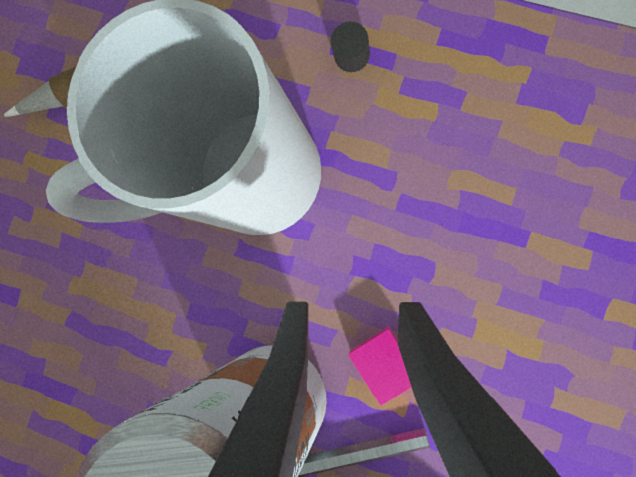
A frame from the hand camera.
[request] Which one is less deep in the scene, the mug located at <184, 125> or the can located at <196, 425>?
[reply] The can
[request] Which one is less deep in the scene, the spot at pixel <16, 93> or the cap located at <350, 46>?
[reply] The cap located at <350, 46>
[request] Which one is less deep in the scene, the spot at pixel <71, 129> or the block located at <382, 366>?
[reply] The spot at pixel <71, 129>
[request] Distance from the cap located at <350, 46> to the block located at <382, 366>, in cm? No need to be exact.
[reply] Approx. 15 cm
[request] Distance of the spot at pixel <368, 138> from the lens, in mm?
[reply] Approx. 262 mm
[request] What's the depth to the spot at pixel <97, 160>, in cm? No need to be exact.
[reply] Approx. 16 cm
